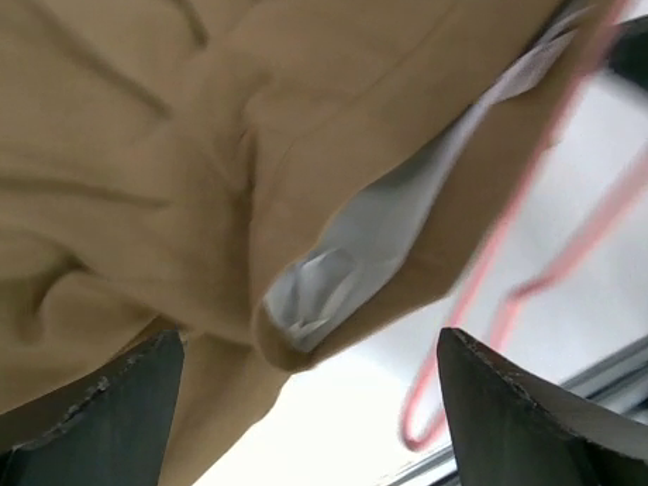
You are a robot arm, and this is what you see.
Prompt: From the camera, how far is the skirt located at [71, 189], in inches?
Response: About 11.3 inches

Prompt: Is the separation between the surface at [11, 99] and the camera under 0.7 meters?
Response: Yes

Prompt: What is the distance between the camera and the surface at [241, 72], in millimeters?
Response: About 319 millimeters

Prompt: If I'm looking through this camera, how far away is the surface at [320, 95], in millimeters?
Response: About 315 millimeters

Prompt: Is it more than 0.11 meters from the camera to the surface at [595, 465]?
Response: No

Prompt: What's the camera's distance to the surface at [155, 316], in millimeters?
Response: About 293 millimeters

